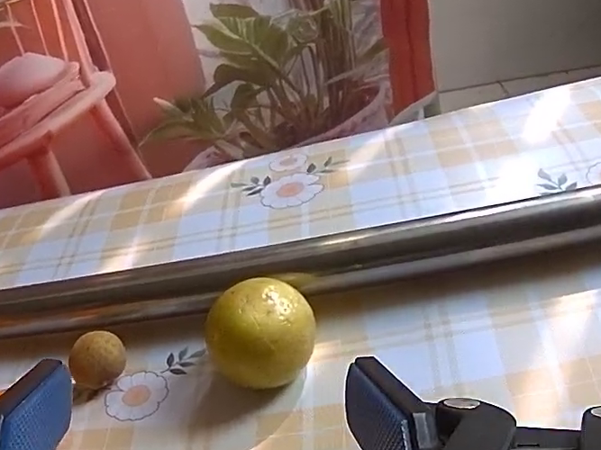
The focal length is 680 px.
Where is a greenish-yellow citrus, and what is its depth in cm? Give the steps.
Location: (260, 334)
Endpoints: (257, 277), (263, 389)
Span in pixels = √((263 − 257)² + (389 − 277)²) = 112 px
Real span ≈ 4.7 cm
Depth = focal length × real span ÷ span in pixels = 680 × 4.7 ÷ 112 = 28.5 cm
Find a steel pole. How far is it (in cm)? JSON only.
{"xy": [331, 256], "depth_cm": 30.6}
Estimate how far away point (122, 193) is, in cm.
47.3
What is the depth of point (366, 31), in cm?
90.0
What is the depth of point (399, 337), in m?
0.29
